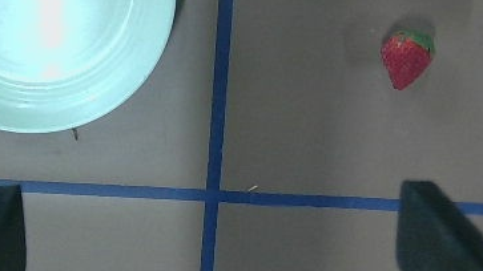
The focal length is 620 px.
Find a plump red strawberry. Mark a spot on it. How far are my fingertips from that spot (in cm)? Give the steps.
Where the fingertips would meet: at (209, 196), depth ≈ 15.9 cm
Plump red strawberry: at (407, 53), depth ≈ 39.6 cm
Forward = object depth - fingertip depth = 39.6 - 15.9 = 23.7 cm
Right of the fingertips ≈ 14.3 cm
Down from the fingertips ≈ -3.4 cm
Total distance = √(forward² + right² + down²) = √(23.7² + 14.3² + (-3.4)²) = 27.9 cm
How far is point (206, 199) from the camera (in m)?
0.462
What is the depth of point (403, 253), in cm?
14.2
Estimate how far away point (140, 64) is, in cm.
41.3
